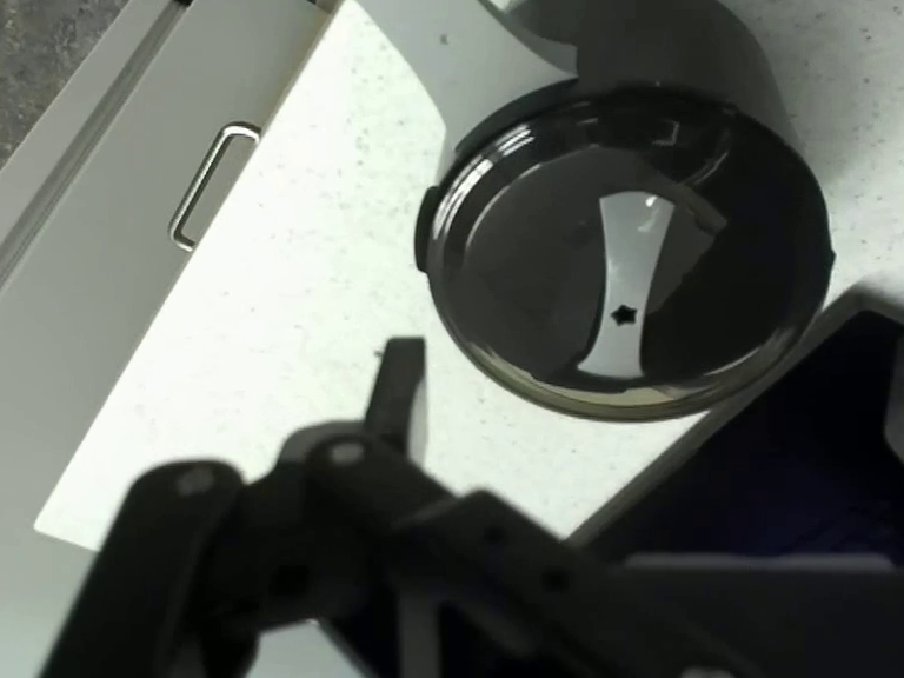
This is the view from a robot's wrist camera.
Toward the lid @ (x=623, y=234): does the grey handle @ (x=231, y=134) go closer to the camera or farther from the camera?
closer

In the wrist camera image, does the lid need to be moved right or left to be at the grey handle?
left

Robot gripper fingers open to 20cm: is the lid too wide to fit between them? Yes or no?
no

